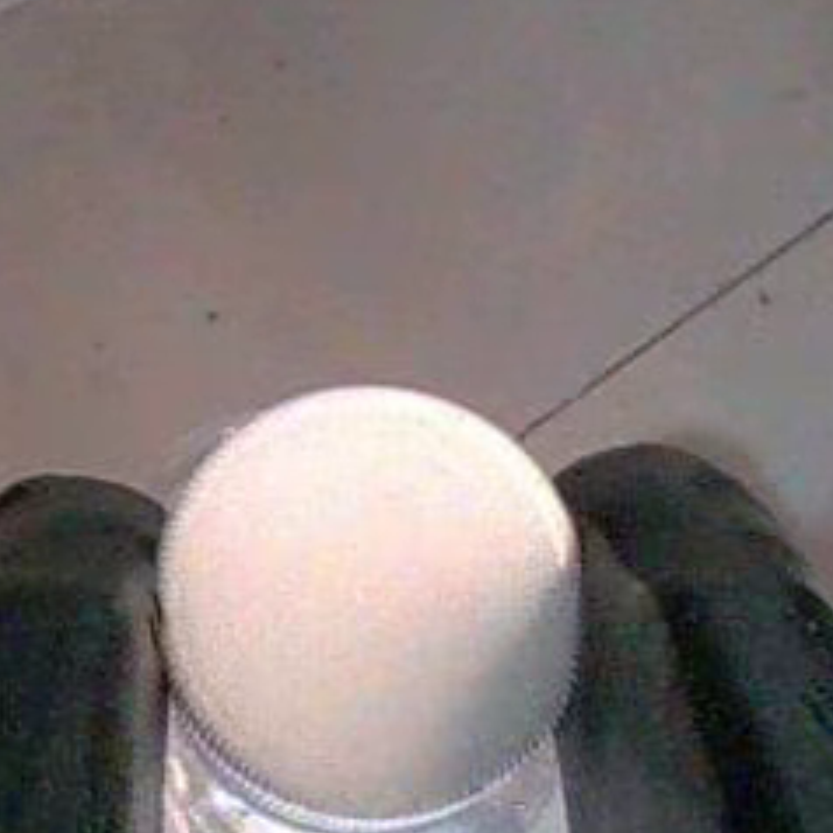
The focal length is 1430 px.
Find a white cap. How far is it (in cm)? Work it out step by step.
Position in the image: (365, 558)
Opposite edges: (369, 390), (369, 824)
Size in the image = 824 - 390 = 434 px
True size: about 2.7 cm
Depth = focal length * true size / size in the image = 1430 * 2.7 / 434 = 8.9 cm
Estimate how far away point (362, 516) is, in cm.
9.0
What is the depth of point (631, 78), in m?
0.623
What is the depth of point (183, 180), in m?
0.667
